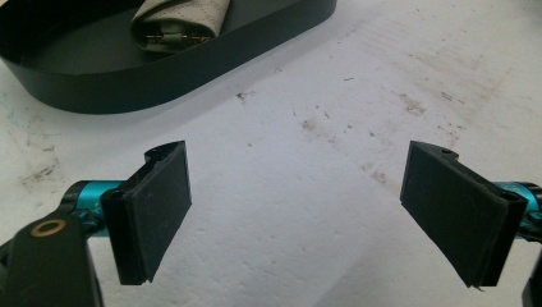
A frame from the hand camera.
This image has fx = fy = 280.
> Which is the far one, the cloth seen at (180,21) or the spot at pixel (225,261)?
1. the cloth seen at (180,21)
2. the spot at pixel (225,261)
1
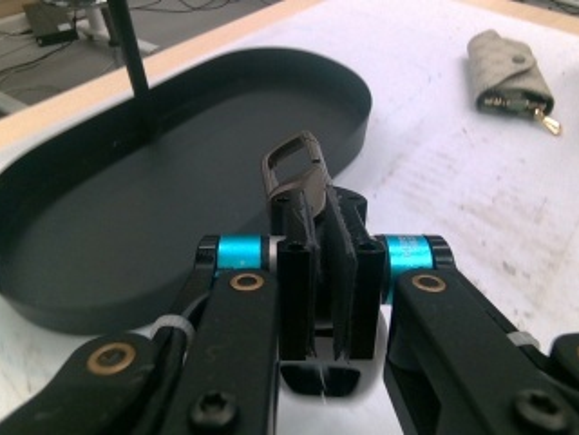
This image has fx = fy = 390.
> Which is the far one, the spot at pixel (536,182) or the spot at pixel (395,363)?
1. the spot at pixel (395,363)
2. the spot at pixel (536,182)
2
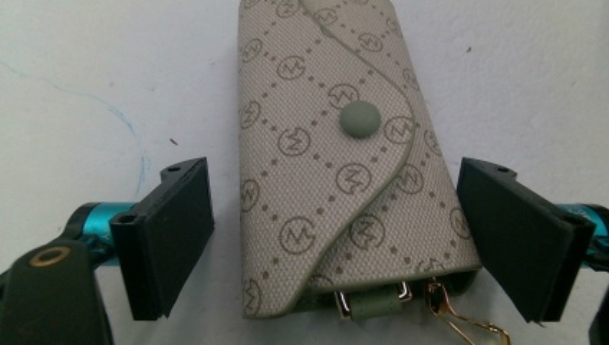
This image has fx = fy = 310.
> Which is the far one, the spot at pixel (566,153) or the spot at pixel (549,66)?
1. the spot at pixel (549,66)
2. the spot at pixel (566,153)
1
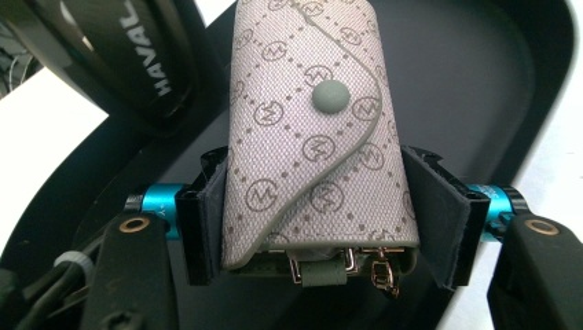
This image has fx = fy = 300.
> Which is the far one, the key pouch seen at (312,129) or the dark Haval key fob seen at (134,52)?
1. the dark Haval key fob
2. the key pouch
1
